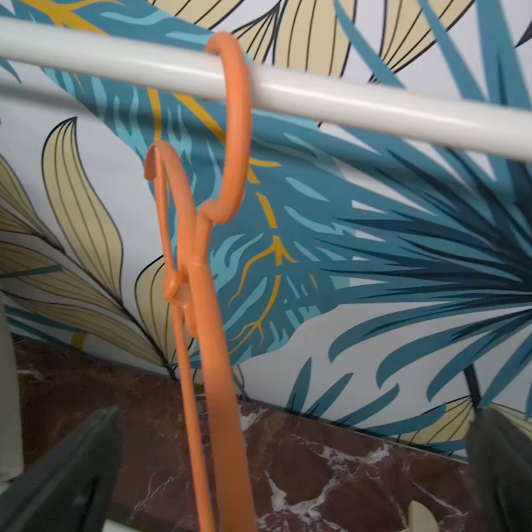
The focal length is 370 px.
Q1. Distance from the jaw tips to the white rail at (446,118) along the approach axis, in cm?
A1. roughly 4.0 centimeters

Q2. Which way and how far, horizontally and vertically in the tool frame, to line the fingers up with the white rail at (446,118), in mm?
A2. 41 millimeters right / 66 millimeters up

